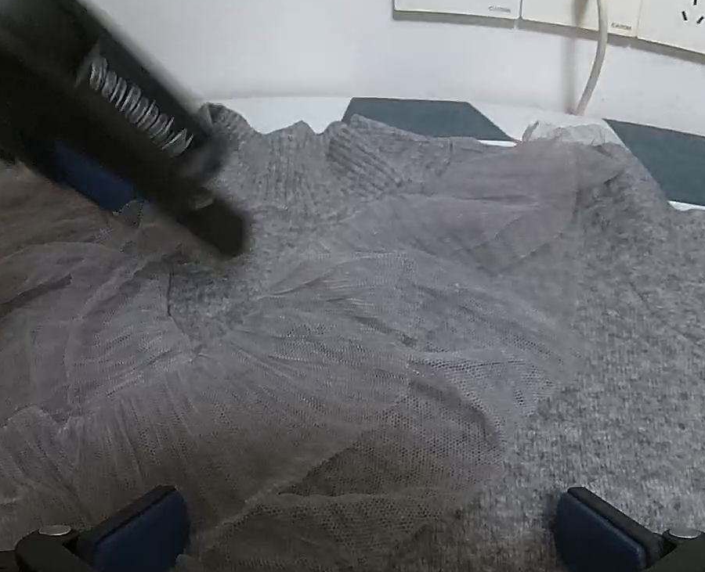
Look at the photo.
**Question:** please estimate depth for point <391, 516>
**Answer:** 0.144 metres

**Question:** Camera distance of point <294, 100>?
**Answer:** 0.398 metres

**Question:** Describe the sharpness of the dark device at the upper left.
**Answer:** It looks somewhat blurry, as if it was moving or out of focus.

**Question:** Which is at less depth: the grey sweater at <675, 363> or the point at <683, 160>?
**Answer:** the grey sweater

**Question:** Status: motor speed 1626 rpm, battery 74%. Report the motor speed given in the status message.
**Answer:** 1626 rpm

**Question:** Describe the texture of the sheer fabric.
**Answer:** It has a fine, net-like mesh with gathered folds.

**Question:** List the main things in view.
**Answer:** A grey knit garment with sheer mesh fabric, a dark robotic arm or tool, gripper tips, white wall plates and a cable are in view.

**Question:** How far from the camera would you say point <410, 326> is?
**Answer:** 0.187 metres

